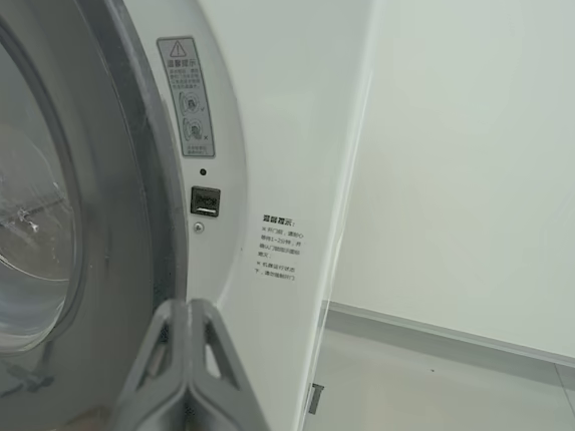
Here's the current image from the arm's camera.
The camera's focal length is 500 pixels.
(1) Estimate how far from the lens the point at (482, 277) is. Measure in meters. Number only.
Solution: 0.925
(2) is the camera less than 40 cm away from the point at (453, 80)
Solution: no
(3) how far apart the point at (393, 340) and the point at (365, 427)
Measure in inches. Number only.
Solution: 11.8
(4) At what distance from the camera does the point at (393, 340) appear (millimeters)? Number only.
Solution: 1066
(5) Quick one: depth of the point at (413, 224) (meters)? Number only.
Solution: 0.919
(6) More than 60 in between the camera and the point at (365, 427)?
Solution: no
